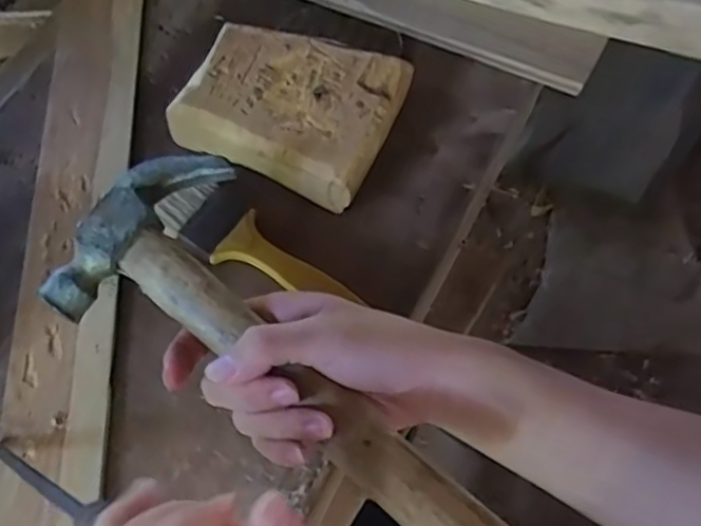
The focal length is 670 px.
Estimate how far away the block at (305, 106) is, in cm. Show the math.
Edges: (198, 67), (382, 146)
True size ≈ 13.2 cm
Size in the image = √((382 − 198)² + (146 − 67)²) = 200 px
Distance from the camera = focal length × true size / size in the image = 670 × 13.2 / 200 = 44.2 cm
